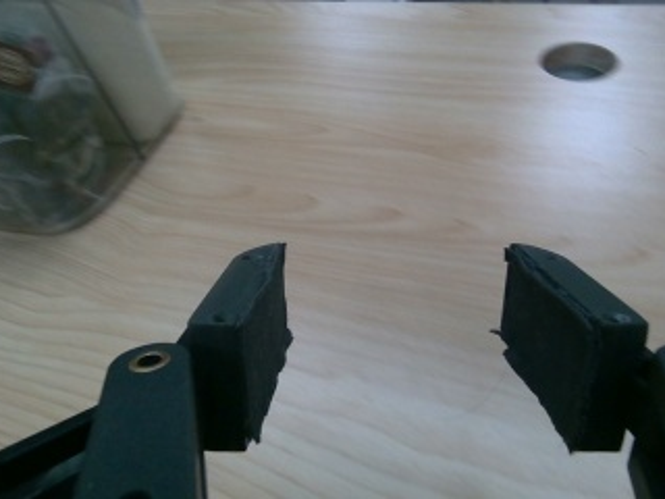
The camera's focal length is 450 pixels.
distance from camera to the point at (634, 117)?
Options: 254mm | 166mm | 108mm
254mm
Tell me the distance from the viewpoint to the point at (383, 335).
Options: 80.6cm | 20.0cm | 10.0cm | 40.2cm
20.0cm
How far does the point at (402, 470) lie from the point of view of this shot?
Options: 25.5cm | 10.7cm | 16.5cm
16.5cm
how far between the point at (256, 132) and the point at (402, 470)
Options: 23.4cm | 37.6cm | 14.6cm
23.4cm
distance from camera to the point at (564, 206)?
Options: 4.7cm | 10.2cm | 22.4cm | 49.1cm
22.4cm
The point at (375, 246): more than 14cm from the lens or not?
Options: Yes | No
Yes
